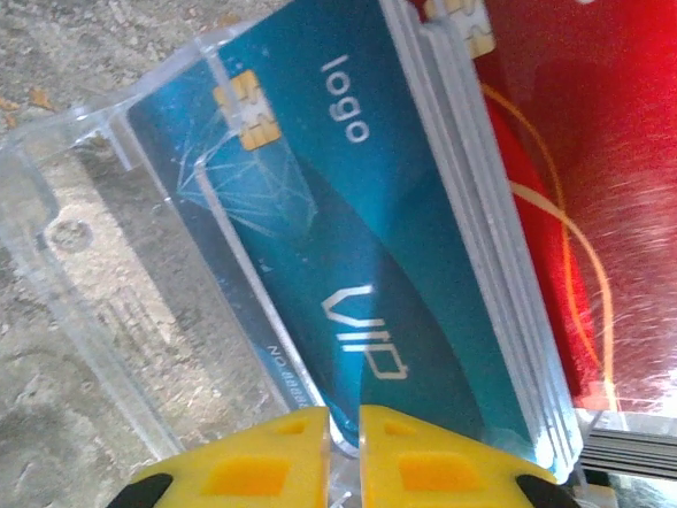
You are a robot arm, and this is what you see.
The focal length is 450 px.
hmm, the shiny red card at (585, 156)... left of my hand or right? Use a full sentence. To grasp the shiny red card at (585, 156), the jaws have to slide right.
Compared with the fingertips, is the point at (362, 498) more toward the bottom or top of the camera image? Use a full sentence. The point at (362, 498) is closer to the bottom edge than the fingertips.
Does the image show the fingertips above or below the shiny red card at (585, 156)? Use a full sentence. In the image, the fingertips are below the shiny red card at (585, 156).
